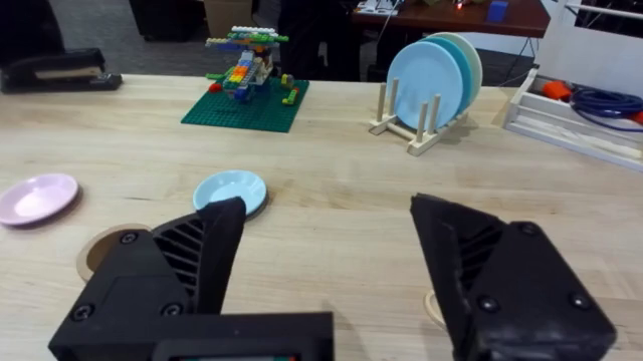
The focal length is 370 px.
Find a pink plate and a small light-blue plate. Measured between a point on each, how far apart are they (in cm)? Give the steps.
Pink plate: pixel (43, 194), depth: about 41.0 cm
Small light-blue plate: pixel (226, 185), depth: about 42.4 cm
Gap across the image: about 20.1 cm
Depth gap = 42.4 - 41.0 = 1.4 cm
Straight-line distance = sqrt(gap across the image^2 + depth gap^2) = sqrt(20.1^2 + 1.4^2) = 20.1 cm
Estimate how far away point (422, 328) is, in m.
0.30
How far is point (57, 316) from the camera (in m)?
0.30
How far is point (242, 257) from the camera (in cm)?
35.2
